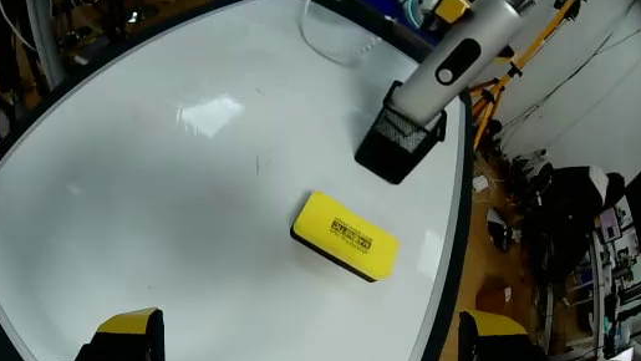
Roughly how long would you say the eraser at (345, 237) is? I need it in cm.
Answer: 11.9 cm.
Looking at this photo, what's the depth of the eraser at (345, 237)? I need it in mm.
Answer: 266 mm.
